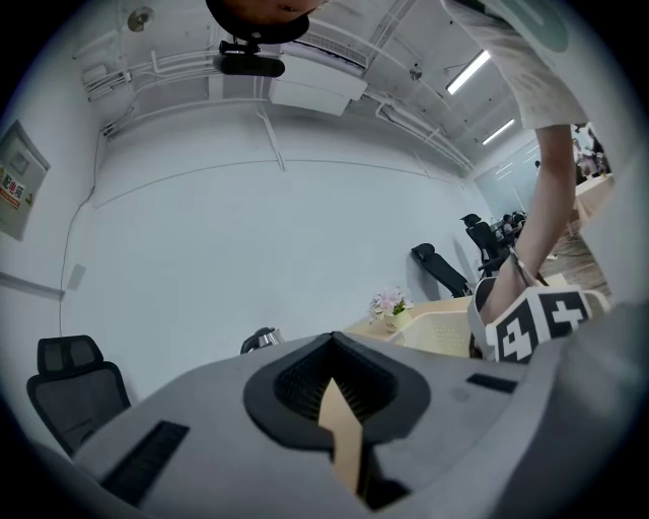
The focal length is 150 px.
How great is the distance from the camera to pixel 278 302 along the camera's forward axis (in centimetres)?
77.2

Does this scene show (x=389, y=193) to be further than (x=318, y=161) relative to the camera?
Yes

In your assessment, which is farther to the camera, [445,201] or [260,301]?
[445,201]

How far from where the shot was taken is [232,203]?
0.825 metres

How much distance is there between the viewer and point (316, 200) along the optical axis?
41.73 inches

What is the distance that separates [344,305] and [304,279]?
289 mm

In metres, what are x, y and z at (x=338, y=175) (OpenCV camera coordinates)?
(0.105, -0.719, 1.222)

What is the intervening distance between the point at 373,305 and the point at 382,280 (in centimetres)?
53.3

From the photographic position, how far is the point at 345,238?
3.453 feet

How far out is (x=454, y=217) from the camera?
2.019 m

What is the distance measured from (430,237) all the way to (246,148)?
1956 millimetres

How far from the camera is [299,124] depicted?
4.213 ft

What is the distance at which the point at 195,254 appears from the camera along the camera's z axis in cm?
66.9

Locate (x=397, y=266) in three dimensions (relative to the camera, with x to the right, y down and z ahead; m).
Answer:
(0.571, 0.056, 1.166)

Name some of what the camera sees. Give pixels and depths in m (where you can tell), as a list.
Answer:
- basket (436, 329)
- dark kettle (262, 340): 0.478 m

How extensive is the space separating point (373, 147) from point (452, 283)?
1772mm

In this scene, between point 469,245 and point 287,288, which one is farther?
point 469,245

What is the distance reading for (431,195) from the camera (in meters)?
1.862
